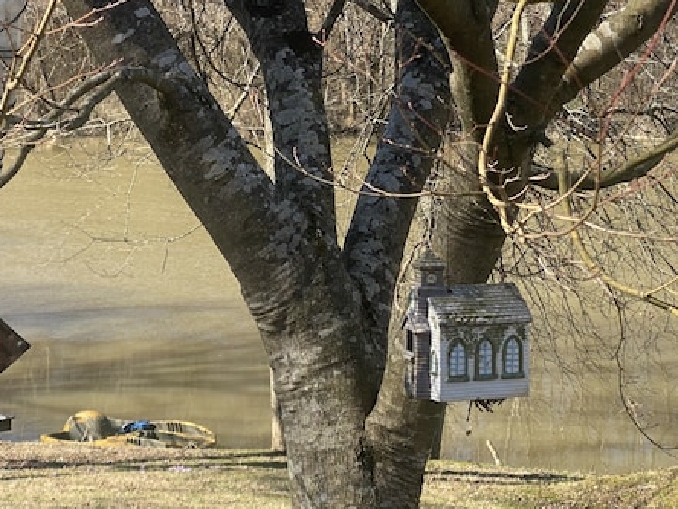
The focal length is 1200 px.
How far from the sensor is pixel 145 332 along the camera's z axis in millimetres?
22182

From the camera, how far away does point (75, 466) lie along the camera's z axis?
12103 mm

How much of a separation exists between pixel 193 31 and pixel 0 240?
79.1ft

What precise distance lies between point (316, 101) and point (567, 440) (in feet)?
44.0

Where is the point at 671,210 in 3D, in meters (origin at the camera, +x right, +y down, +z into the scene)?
(3.13, -0.42, 11.29)

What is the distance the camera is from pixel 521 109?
376 centimetres

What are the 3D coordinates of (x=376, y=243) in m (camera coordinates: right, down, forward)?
(0.14, -0.04, 4.50)

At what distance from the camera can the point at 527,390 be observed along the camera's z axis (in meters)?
3.79

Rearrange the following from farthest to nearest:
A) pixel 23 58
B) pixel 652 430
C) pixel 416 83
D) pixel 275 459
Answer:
pixel 652 430 → pixel 275 459 → pixel 416 83 → pixel 23 58

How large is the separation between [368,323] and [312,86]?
0.95 m

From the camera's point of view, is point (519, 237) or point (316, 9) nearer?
point (519, 237)

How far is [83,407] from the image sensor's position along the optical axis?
727 inches

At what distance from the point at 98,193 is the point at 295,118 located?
29.5 metres

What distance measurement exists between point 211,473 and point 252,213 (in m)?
8.05

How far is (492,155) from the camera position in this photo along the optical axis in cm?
361

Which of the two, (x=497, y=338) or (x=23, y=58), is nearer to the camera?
(x=23, y=58)

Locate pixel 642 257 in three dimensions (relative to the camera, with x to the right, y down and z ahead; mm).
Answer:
(3084, 31, 12163)

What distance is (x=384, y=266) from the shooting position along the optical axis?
447 cm

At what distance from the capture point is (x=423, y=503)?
35.5 ft

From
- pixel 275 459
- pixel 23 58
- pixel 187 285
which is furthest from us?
pixel 187 285

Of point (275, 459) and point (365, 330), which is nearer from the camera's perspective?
point (365, 330)

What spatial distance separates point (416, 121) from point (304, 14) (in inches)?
23.7

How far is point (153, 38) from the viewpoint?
4.10 metres
